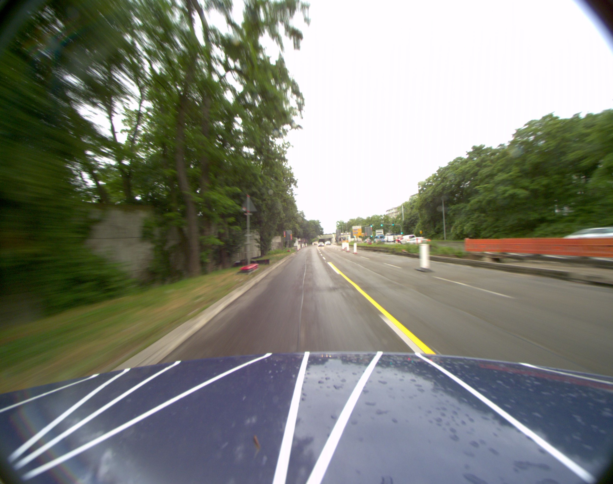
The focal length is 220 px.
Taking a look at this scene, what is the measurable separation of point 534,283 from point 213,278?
12.4 m

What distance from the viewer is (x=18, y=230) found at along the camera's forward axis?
5.06 metres

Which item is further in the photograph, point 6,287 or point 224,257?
point 224,257

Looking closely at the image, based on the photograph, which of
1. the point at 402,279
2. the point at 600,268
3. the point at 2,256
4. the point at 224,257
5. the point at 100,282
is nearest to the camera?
the point at 2,256

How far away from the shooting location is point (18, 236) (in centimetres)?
537

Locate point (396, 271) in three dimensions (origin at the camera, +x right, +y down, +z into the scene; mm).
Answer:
(4569, 1395, 11035)

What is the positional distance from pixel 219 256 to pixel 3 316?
1103 centimetres

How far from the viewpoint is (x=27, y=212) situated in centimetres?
508

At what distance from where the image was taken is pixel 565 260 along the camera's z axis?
11431 millimetres

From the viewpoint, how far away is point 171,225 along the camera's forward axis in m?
12.8

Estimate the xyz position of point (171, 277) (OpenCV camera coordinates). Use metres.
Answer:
(-8.85, 2.15, 13.93)

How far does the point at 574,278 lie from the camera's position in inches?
332

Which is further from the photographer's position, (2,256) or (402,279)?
(402,279)

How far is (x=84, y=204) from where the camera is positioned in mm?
7110

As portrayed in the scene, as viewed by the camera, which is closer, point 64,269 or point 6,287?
point 6,287

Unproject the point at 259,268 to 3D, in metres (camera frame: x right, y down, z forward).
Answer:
(-3.03, 1.51, 13.60)

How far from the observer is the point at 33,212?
17.9ft

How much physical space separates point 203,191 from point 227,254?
23.6 feet

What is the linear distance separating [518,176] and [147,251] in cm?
4030

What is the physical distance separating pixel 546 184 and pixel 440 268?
26642 millimetres

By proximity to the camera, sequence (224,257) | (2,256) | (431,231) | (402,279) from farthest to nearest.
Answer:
(431,231) → (224,257) → (402,279) → (2,256)

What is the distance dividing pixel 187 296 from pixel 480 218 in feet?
150

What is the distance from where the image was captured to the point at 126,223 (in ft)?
32.0
